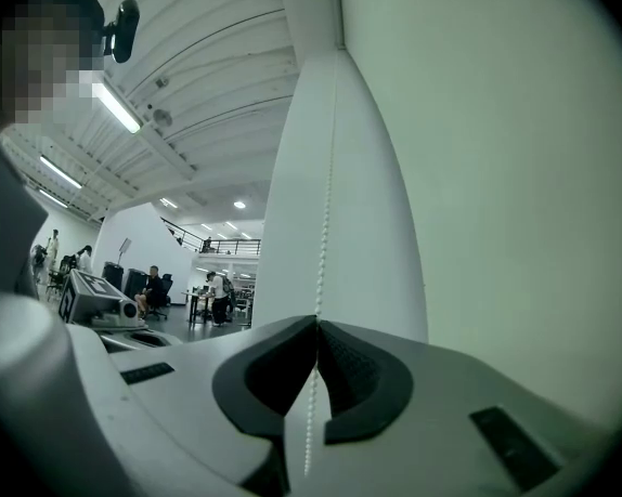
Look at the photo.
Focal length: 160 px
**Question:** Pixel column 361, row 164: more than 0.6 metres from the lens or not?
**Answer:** No

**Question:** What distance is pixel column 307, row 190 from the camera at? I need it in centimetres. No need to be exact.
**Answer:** 26 centimetres

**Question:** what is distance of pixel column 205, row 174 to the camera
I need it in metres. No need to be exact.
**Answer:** 1.78 metres

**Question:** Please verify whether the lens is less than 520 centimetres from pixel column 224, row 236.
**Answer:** Yes

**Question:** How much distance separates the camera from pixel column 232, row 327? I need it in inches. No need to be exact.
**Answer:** 133 inches

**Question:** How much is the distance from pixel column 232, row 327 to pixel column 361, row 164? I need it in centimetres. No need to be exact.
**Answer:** 415 centimetres

